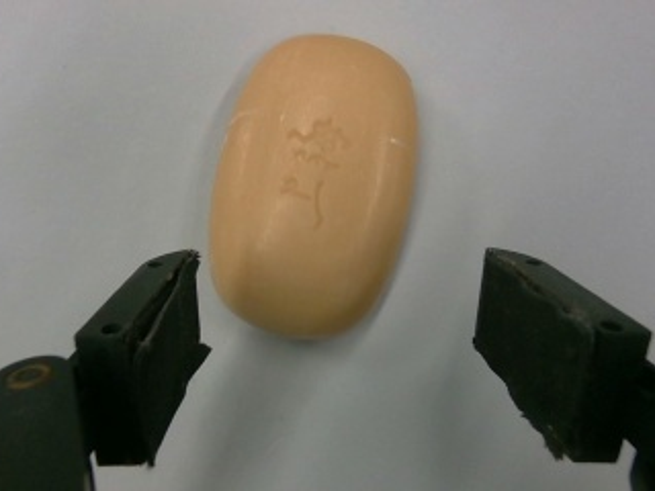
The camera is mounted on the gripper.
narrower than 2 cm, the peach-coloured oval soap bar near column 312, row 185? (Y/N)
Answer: N
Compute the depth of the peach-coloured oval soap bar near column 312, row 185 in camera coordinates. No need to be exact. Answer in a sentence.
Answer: The range from the camera to the peach-coloured oval soap bar near column 312, row 185 is 12 cm.
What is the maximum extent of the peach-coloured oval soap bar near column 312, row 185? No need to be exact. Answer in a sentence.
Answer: The estimate for the length of the peach-coloured oval soap bar near column 312, row 185 is 9 cm.
